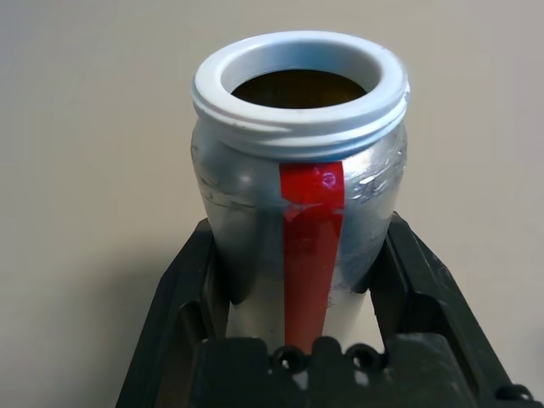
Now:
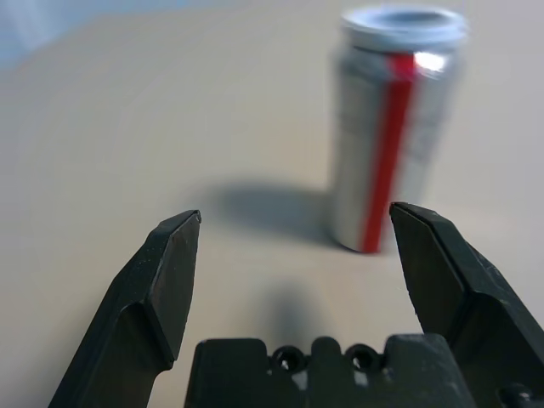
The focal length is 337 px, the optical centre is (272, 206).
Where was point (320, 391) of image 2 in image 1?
on the gripper
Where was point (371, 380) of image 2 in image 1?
on the gripper
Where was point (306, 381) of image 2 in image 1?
on the gripper
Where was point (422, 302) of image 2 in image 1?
on the gripper
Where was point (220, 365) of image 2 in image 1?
on the gripper
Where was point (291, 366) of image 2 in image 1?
on the gripper
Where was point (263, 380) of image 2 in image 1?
on the gripper
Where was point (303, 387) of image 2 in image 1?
on the gripper
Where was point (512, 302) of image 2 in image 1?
on the gripper
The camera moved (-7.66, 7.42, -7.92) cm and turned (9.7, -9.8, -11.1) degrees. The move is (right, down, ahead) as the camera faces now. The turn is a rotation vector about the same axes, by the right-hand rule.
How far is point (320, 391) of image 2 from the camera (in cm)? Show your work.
In image 1: it moves with the camera, so can't triangulate
Depth: about 5.5 cm
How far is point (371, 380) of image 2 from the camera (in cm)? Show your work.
In image 1: it moves with the camera, so can't triangulate
Depth: about 5.7 cm
